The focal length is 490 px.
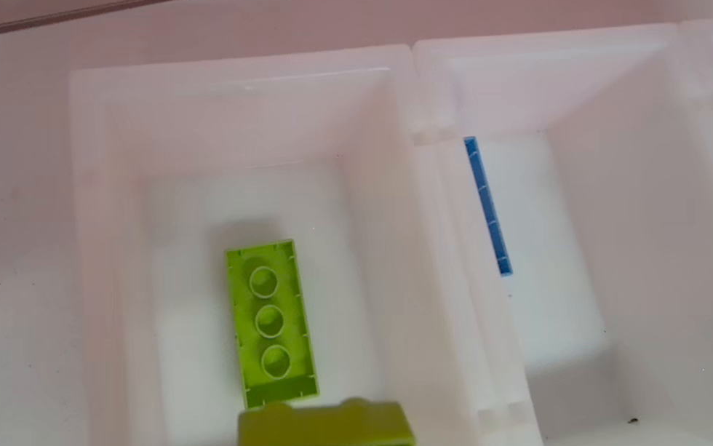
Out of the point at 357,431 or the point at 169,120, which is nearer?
the point at 357,431

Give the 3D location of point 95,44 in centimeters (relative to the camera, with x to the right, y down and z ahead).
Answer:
(-13.4, -8.6, 23.3)

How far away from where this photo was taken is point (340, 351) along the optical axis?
225 millimetres

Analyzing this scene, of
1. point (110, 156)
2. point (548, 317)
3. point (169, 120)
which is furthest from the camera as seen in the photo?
point (548, 317)

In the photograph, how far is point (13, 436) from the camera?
18.6 centimetres

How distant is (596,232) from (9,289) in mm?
279

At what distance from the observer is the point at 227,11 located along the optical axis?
0.848 ft

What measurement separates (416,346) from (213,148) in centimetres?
11.1

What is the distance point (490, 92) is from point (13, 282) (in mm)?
222

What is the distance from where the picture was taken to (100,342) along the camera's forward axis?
0.441 feet

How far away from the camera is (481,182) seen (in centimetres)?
23.9

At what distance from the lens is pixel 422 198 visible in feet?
0.563

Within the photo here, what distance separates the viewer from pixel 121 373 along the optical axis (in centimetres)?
13.4

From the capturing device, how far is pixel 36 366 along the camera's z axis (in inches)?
7.61

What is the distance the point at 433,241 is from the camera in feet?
0.554

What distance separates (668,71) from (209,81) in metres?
0.187

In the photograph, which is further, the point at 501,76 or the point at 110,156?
the point at 501,76

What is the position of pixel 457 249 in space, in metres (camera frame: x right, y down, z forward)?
(0.033, 0.008, 0.170)

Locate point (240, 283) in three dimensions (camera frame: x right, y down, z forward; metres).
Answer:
(-0.051, 0.024, 0.207)

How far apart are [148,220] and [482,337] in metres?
0.148

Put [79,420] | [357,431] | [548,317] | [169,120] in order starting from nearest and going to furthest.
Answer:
[357,431]
[169,120]
[79,420]
[548,317]

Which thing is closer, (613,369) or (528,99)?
(528,99)

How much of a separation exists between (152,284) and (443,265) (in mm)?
127
